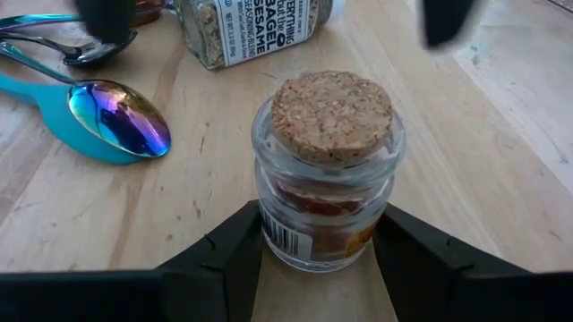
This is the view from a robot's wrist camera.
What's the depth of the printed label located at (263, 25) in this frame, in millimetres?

I'd say 174 millimetres.

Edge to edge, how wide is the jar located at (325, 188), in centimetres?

Maybe 3.9 centimetres.

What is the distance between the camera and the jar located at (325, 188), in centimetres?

Close to 7.1 centimetres.

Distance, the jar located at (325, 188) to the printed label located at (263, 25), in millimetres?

About 137 millimetres apart.

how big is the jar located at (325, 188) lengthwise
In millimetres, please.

I make the jar located at (325, 188) about 63 millimetres.

